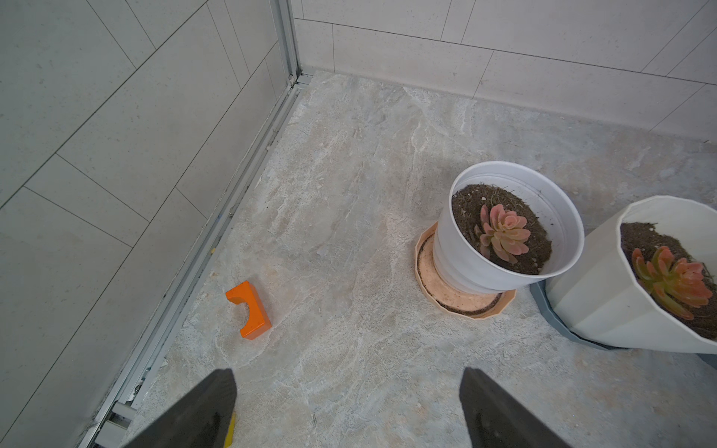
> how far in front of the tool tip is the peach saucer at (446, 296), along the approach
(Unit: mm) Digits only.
201
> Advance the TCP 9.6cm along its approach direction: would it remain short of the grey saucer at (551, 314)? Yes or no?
yes
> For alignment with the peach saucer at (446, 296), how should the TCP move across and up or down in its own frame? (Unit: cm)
right 13.1, then down 13.2
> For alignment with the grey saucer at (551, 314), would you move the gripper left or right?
right
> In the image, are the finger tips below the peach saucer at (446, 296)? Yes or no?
yes
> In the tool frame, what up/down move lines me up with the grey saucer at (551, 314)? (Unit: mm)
down 136
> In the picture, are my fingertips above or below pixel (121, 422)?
above
